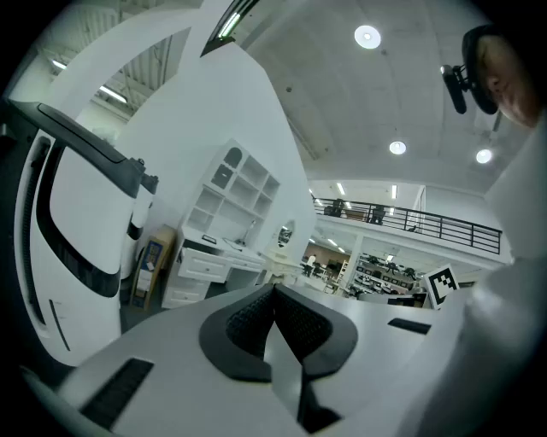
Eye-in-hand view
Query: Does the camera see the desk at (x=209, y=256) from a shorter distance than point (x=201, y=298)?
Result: Yep.
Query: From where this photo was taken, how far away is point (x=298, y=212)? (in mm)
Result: Estimated at 2769 millimetres.
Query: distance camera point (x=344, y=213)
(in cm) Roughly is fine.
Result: 463 centimetres.
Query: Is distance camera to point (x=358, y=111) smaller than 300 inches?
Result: Yep.
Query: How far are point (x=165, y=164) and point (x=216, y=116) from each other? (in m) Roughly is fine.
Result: 0.92 metres or so.
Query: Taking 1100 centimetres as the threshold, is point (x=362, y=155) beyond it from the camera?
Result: Nope.
